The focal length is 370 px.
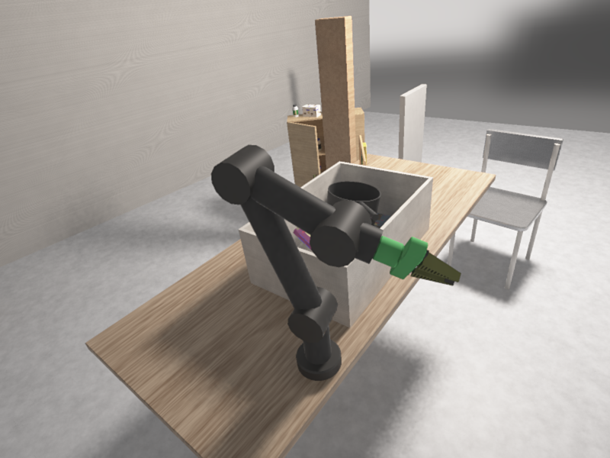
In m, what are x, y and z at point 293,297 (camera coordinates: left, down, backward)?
(0.025, 0.153, -0.832)

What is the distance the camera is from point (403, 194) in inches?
56.63

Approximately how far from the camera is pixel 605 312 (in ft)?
6.89

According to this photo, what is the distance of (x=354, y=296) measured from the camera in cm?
104.1

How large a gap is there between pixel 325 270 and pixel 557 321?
5.830 ft

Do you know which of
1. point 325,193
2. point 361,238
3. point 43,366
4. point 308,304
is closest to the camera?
point 361,238

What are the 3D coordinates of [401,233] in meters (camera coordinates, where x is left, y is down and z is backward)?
(-0.317, 0.014, -1.218)

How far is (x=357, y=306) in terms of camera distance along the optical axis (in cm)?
107.6

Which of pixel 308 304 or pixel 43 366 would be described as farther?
pixel 43 366

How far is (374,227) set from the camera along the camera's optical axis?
68.0cm

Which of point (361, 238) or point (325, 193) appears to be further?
point (325, 193)

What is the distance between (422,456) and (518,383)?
621 millimetres

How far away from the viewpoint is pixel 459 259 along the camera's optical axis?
2628mm

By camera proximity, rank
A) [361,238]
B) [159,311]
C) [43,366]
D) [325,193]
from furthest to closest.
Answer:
[43,366]
[325,193]
[159,311]
[361,238]

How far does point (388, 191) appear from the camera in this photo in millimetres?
1474

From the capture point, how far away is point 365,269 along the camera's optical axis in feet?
3.46

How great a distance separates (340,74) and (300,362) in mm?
1898

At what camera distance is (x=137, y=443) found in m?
1.74

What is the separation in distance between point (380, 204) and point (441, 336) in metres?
1.00

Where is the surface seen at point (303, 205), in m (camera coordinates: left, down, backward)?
(0.002, -0.043, -0.686)

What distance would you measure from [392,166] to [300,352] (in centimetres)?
132.3

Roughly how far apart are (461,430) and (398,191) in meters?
1.10

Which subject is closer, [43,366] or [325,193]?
[325,193]
